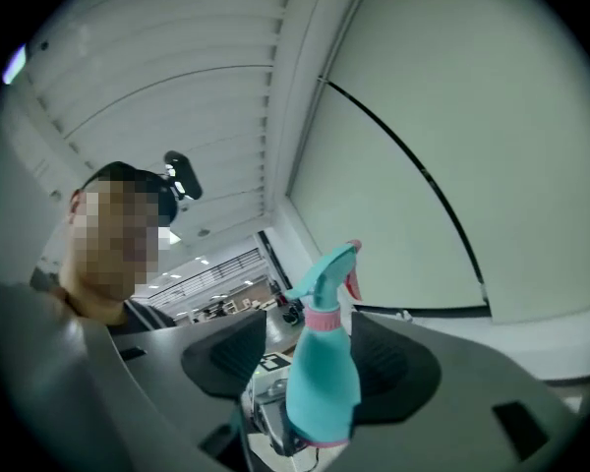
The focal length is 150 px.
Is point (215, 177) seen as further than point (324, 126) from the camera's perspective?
Yes

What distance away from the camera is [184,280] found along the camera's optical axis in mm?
7147

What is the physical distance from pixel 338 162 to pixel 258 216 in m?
2.457

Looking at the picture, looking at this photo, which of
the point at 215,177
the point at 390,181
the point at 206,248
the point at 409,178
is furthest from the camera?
the point at 206,248

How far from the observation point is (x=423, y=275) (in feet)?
2.846

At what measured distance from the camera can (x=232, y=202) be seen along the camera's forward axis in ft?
7.940

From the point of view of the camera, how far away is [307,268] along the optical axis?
2.524 metres

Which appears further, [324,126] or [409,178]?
[324,126]

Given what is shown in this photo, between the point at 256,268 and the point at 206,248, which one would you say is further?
the point at 256,268

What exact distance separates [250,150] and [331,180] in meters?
1.103

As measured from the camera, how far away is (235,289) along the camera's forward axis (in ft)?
25.618

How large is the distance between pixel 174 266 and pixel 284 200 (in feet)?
9.043

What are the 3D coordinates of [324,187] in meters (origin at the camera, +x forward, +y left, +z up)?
(1.536, -0.319, 0.527)

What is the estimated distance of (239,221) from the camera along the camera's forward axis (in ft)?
10.213

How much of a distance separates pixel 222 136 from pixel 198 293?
8644mm

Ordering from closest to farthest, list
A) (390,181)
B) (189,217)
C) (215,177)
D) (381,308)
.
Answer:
(390,181), (381,308), (215,177), (189,217)

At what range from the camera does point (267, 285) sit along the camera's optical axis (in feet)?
26.775

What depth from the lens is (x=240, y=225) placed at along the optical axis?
3.228m

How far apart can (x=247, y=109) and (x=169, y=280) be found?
8867 millimetres

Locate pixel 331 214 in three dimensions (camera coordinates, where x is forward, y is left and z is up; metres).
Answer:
(1.639, -0.416, 0.242)

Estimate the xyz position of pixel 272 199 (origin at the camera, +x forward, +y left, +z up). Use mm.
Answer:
(2528, 385, 639)

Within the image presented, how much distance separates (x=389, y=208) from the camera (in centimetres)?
96.4

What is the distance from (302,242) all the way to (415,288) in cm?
162.2
